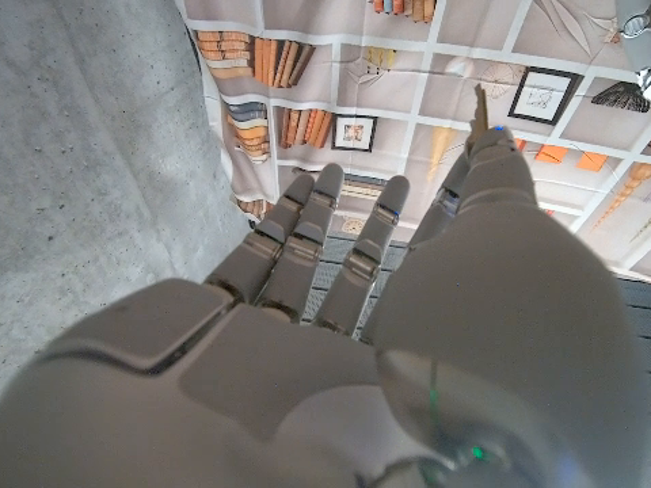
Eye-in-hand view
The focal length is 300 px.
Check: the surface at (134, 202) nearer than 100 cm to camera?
yes

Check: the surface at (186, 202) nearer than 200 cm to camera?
yes

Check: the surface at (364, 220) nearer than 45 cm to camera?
no

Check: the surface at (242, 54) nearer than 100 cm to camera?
yes

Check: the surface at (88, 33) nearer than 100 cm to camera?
yes

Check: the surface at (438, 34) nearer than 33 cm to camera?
no

